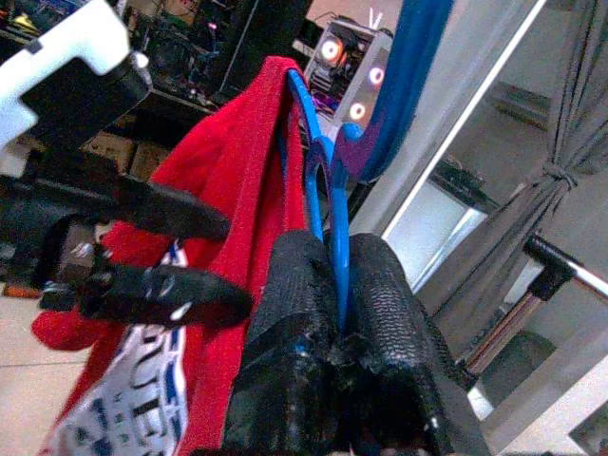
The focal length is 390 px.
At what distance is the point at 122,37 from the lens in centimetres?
13.3

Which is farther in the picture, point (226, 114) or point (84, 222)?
point (226, 114)

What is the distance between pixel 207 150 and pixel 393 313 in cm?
20.7

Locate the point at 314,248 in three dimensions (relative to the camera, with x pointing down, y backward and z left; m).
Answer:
(0.005, -0.078, -0.002)

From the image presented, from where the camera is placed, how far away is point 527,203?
117.5 centimetres

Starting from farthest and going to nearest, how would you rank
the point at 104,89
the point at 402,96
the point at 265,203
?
the point at 265,203 > the point at 104,89 > the point at 402,96

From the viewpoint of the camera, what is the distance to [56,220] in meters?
0.150

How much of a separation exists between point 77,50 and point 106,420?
0.234 metres

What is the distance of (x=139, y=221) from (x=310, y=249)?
5.90 inches

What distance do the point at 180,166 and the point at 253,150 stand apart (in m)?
0.088

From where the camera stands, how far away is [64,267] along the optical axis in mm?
137

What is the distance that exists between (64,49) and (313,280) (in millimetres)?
120

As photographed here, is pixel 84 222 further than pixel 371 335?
Yes

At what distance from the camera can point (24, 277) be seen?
0.495 feet

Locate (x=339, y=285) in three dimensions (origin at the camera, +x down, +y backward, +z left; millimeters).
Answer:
(11, -73, -6)

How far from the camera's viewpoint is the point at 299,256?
7.4 centimetres

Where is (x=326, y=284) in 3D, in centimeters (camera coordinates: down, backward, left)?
(1.0, -6.8, -0.4)

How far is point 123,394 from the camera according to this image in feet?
0.831

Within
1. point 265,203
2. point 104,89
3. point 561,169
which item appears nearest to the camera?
point 104,89

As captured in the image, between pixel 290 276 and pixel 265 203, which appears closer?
pixel 290 276

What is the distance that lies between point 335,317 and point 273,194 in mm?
137

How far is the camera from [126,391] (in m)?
0.251

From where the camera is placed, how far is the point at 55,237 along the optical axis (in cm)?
15.3
